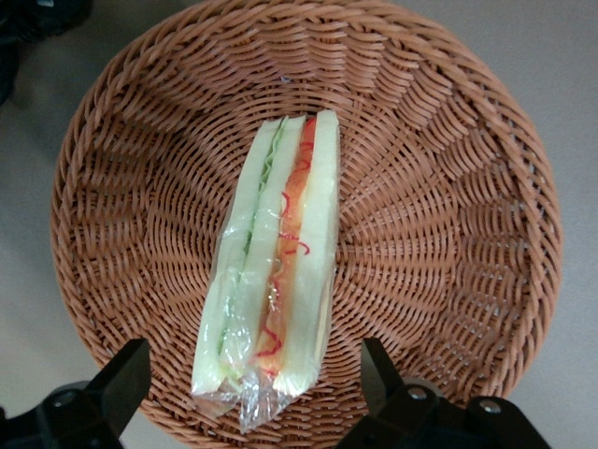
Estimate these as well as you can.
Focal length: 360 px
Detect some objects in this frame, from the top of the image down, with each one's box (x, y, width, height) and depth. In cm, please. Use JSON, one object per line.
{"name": "brown wicker basket", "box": [51, 0, 511, 448], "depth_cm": 23.1}
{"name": "wrapped sandwich", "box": [192, 110, 147, 319], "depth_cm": 14.3}

